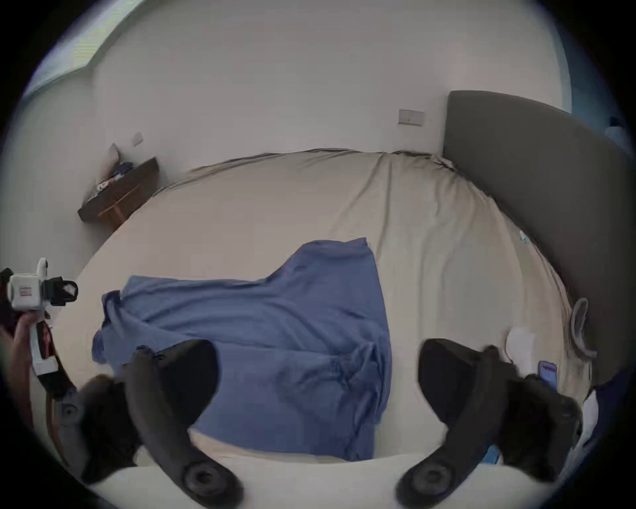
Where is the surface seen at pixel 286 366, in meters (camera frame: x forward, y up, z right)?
(0.235, -0.158, -0.045)

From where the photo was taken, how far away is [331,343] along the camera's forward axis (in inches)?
10.13

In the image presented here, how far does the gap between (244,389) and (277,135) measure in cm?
129.4

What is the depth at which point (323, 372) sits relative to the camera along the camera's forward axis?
0.23 meters

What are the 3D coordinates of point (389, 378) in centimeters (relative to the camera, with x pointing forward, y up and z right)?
(21.0, -16.9, 9.7)

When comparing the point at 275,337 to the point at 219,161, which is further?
the point at 219,161

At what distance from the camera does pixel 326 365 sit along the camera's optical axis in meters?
0.23

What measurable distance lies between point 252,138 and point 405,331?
4.398ft

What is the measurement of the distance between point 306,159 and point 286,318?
36.09 inches

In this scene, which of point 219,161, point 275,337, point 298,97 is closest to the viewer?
point 275,337

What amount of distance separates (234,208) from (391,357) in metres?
0.62

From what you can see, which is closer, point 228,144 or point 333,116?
point 333,116

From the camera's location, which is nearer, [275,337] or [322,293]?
[275,337]

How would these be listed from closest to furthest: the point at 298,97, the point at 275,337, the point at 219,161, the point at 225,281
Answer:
the point at 275,337, the point at 225,281, the point at 298,97, the point at 219,161

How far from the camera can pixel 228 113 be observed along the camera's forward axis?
92.7cm

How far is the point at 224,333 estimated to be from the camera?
0.28 meters

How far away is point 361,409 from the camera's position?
184 mm

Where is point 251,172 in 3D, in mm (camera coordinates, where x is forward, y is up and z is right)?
(874, 424, -344)

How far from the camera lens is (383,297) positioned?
31.3 centimetres

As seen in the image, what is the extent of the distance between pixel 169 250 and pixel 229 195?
334 mm

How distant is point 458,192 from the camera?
61.0 centimetres

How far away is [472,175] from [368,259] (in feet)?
2.89

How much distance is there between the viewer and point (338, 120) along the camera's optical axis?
3.175 ft
